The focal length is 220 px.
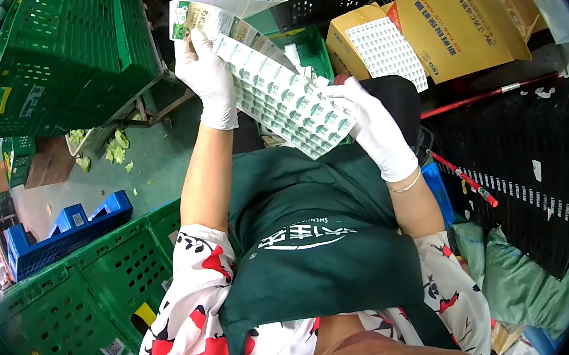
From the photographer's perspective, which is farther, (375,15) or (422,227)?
(375,15)

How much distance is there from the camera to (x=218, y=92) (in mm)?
253

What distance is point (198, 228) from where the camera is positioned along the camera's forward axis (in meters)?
0.321

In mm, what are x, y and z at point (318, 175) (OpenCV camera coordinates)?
(78, -5, 499)

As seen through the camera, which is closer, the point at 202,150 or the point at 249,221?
the point at 202,150

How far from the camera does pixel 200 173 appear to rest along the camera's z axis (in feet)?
1.015

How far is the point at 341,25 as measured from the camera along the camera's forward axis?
62.4cm

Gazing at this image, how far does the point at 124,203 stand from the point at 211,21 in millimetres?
1455

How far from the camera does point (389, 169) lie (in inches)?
11.46

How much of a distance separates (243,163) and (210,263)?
334 mm

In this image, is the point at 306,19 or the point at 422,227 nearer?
the point at 422,227

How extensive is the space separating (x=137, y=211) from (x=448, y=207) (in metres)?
1.878

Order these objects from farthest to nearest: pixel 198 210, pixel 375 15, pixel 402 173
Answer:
1. pixel 375 15
2. pixel 198 210
3. pixel 402 173

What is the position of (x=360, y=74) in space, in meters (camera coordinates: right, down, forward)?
(0.294, -0.389, 0.741)

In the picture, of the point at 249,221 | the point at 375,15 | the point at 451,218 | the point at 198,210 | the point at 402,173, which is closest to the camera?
the point at 402,173

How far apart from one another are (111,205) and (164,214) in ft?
3.751

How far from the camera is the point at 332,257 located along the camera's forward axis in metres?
0.248

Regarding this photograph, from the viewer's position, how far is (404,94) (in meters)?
0.405

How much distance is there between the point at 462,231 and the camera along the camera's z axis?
0.826 meters

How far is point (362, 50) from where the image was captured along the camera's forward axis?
0.641m

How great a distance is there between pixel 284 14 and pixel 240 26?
49.2cm

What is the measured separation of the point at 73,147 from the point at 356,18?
5.922ft

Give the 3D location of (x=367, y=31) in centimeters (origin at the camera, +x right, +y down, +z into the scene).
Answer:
(30.5, -51.7, 62.1)
